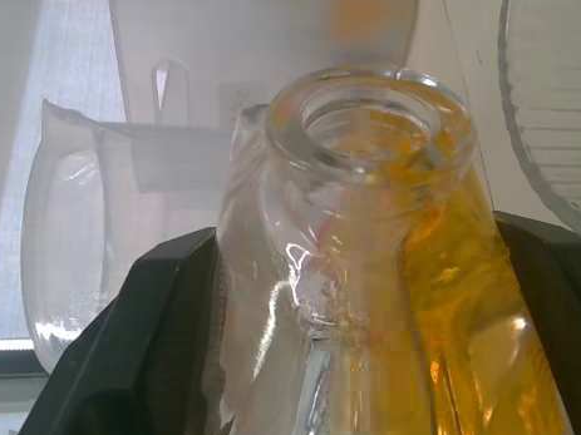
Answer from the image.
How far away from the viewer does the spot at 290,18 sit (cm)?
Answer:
35
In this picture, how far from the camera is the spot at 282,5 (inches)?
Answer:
13
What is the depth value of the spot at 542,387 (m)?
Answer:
0.07
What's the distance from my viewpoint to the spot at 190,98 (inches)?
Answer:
15
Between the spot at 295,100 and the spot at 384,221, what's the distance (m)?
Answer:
0.03
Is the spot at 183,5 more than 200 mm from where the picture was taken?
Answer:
yes
